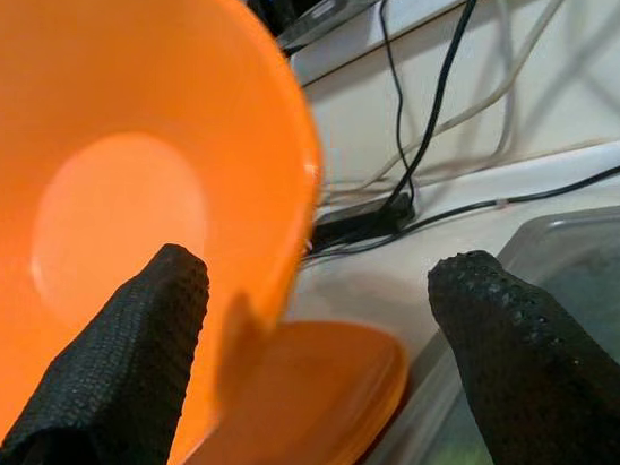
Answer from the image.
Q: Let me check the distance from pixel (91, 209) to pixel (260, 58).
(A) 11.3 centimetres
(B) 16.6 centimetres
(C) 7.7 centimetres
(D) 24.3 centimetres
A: (A)
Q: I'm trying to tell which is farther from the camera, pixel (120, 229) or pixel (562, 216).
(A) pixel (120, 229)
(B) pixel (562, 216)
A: (B)
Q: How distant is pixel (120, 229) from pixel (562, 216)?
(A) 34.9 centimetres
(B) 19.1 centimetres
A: (A)
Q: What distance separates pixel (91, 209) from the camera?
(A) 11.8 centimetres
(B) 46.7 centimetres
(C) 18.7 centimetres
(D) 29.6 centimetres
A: (C)
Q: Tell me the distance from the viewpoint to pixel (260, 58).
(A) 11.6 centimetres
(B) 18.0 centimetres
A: (A)
